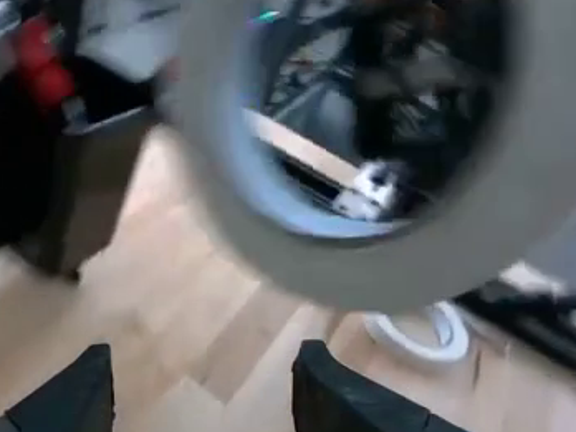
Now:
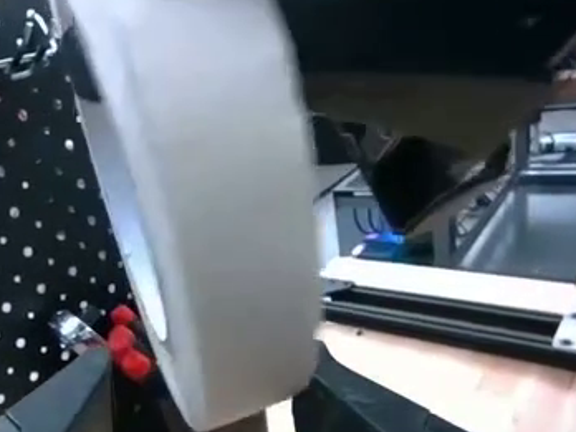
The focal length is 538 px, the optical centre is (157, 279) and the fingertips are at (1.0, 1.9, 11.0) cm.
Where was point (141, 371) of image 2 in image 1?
[52, 97]
